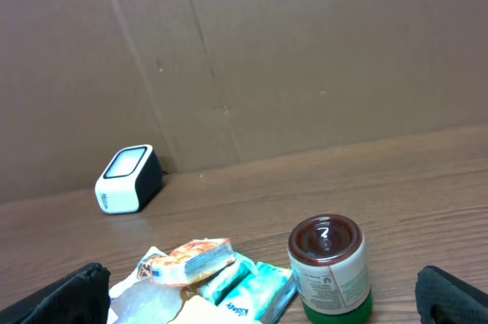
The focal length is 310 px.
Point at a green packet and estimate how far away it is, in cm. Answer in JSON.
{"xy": [257, 300], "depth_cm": 28.3}
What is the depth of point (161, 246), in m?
0.45
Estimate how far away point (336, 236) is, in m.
0.25
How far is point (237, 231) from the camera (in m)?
0.44
